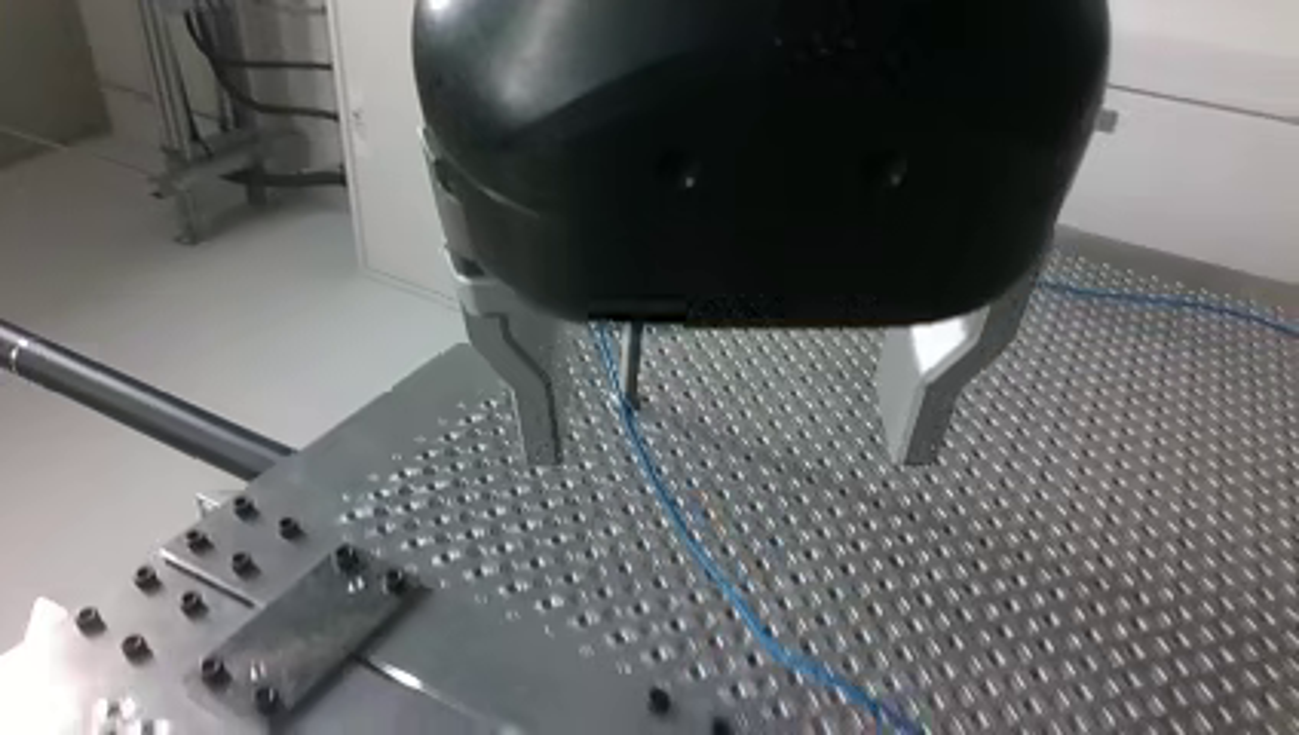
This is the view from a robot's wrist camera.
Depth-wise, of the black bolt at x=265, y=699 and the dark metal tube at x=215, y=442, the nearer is the black bolt.
